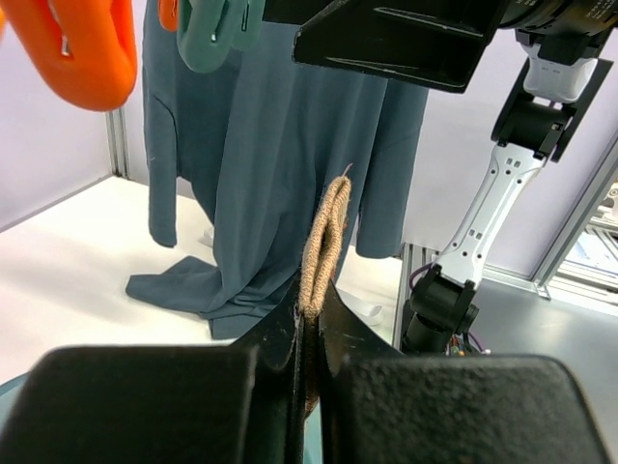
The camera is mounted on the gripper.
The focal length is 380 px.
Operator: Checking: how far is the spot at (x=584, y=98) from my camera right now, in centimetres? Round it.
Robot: ~44 cm
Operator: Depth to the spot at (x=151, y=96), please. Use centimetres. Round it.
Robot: ~41 cm
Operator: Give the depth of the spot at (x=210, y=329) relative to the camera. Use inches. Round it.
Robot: ~22 in
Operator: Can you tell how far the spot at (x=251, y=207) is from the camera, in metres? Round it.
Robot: ~0.51 m
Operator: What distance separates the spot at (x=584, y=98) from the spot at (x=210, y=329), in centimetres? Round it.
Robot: ~58 cm
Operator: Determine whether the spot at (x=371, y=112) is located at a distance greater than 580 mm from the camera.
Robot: no
